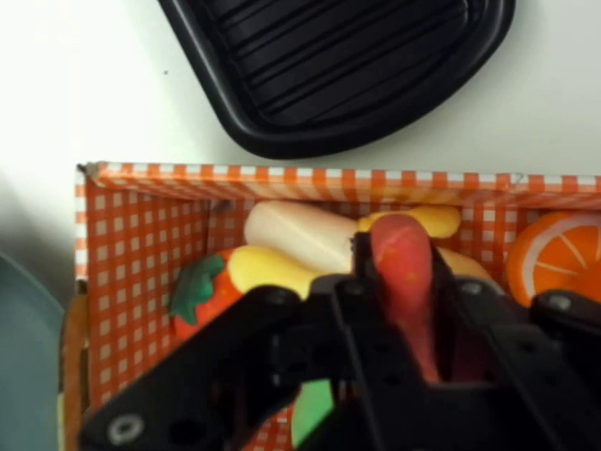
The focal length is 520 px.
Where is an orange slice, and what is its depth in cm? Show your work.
Position in the image: (571, 239)
Edges: (545, 215), (577, 274)
Apparent size = √((577 - 545)² + (274 - 215)²) = 67 px
Physical size ≈ 3.0 cm
Depth = focal length · physical size / apparent size = 520 · 3.0 / 67 = 23.3 cm
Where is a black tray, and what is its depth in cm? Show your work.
Position in the image: (339, 30)
Edges: (184, 49), (494, 49)
Apparent size = 494 - 184 = 310 px
Physical size ≈ 15.1 cm
Depth = focal length · physical size / apparent size = 520 · 15.1 / 310 = 25.3 cm
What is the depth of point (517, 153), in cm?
27.7
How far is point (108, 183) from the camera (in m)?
0.20
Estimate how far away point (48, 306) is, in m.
0.29
